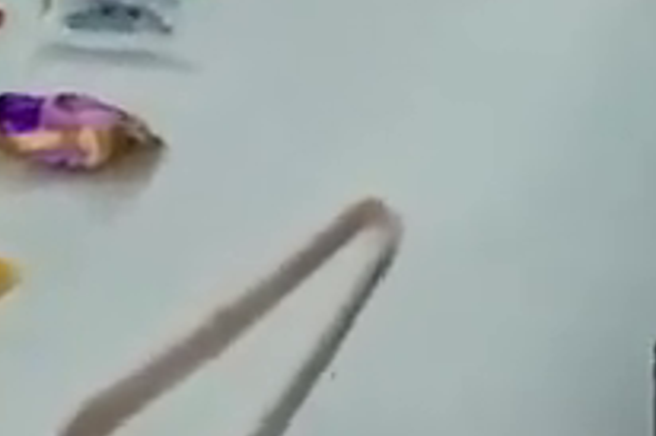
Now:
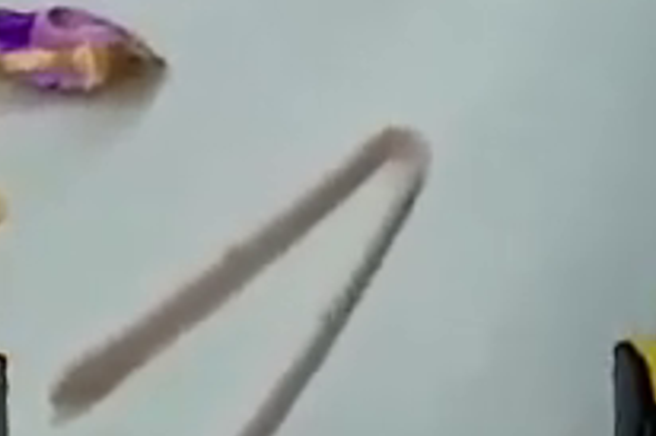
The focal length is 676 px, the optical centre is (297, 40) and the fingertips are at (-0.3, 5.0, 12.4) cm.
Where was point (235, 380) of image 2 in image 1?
[218, 424]
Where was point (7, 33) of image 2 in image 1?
[19, 116]
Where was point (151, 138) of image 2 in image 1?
[150, 212]
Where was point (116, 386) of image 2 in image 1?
[113, 431]
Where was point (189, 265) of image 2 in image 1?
[180, 324]
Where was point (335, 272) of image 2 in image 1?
[312, 328]
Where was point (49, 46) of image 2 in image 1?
[56, 128]
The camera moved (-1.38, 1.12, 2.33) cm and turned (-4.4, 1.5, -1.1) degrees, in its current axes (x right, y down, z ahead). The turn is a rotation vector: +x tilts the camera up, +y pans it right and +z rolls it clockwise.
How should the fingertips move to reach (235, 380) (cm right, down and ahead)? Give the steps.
In image 1: (218, 424)
Lens distortion: too large to triangulate
Estimated depth ~ 16.5 cm
Right of the camera ~ -1.7 cm
Down from the camera ~ 9.2 cm
From the fingertips = (right, down, depth) - fingertips = (-1.7, 9.2, 16.5) - (-0.3, 5.0, 12.4) = (-1.4, 4.2, 4.1) cm
Between the fingers? no
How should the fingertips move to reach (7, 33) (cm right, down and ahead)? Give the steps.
In image 1: (19, 116)
Lens distortion: too large to triangulate
Estimated depth ~ 22.4 cm
Right of the camera ~ -10.2 cm
Down from the camera ~ -0.2 cm
From the fingertips = (right, down, depth) - fingertips = (-10.2, -0.2, 22.4) - (-0.3, 5.0, 12.4) = (-9.9, -5.2, 10.0) cm
Between the fingers? no
